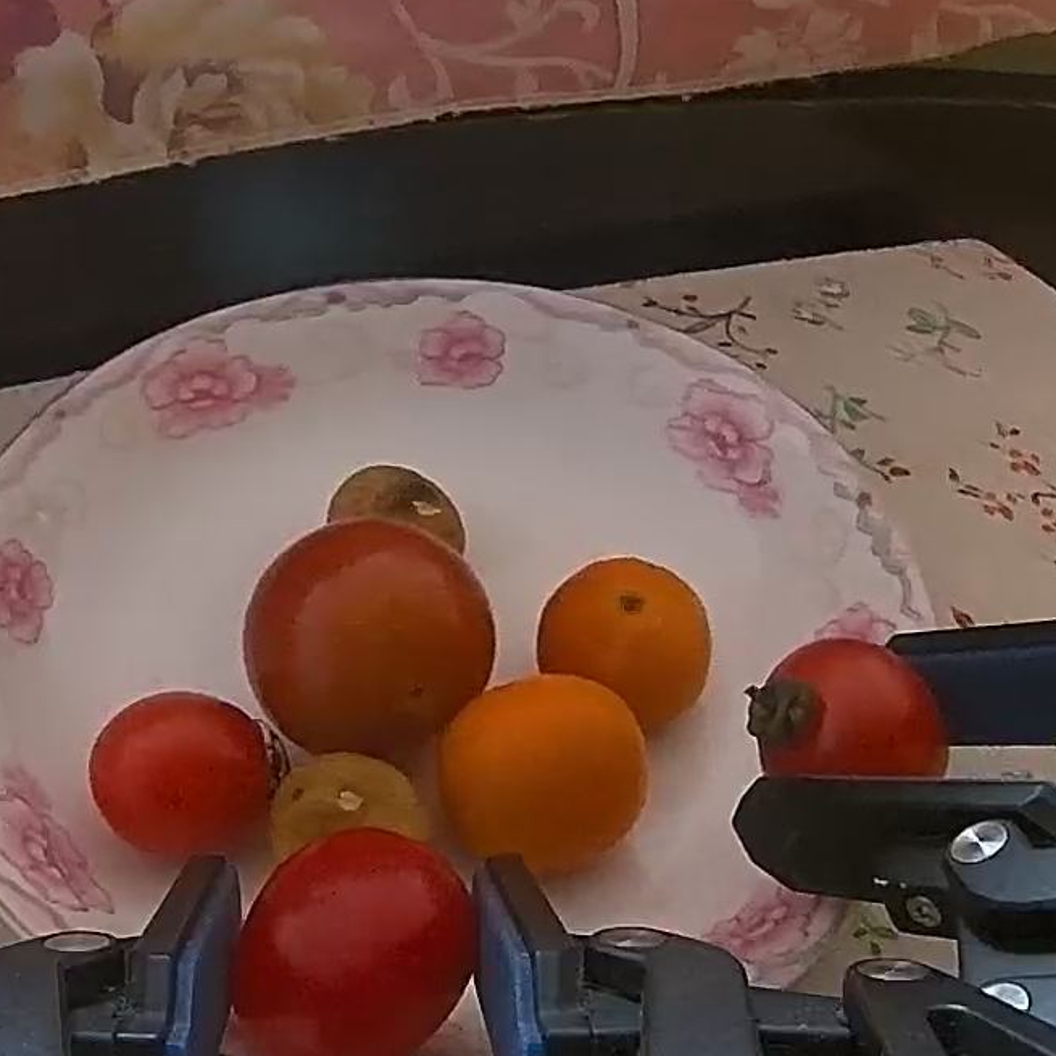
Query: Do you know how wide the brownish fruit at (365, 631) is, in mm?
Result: My estimate is 41 millimeters.
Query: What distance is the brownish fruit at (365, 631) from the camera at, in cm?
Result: Its depth is about 19.3 centimeters.
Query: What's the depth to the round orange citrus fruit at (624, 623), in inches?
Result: About 8.0 inches from the camera.
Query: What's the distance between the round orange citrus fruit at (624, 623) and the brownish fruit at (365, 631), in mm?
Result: Best guess: 46 millimeters.
